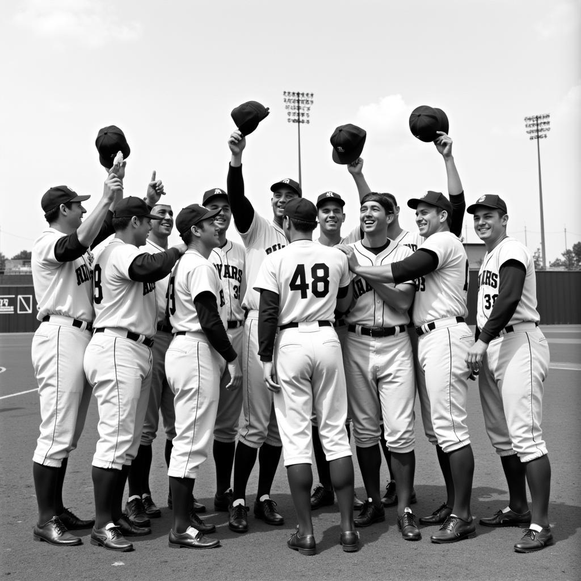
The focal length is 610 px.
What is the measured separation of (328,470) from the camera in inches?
206

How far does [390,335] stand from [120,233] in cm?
212

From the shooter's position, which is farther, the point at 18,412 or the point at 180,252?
the point at 18,412

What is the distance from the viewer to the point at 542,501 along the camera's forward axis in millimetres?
3986

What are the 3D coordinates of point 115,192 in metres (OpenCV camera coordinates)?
(-1.23, -0.69, 4.34)

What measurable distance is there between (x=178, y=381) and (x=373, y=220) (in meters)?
1.87

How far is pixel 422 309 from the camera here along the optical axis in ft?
14.8

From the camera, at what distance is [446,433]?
4.26m

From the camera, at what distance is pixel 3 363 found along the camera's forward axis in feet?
57.1

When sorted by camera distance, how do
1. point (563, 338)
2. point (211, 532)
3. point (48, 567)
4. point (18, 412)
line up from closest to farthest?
point (48, 567), point (211, 532), point (18, 412), point (563, 338)

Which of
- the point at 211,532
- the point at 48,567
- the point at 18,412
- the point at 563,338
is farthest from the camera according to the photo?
the point at 563,338

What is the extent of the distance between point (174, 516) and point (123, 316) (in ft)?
4.54

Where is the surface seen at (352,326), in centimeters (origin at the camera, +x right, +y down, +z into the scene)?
(47, 27, 465)

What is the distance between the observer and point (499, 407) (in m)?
4.52

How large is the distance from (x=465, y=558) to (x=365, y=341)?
1569mm

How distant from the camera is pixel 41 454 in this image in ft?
13.7

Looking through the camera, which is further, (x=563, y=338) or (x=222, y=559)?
(x=563, y=338)

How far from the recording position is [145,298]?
4418mm

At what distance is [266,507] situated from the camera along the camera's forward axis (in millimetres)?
4586

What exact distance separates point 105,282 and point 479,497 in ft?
11.2

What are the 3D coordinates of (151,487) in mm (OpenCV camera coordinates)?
(-1233, 1745, 5441)

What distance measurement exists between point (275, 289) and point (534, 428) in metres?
1.97
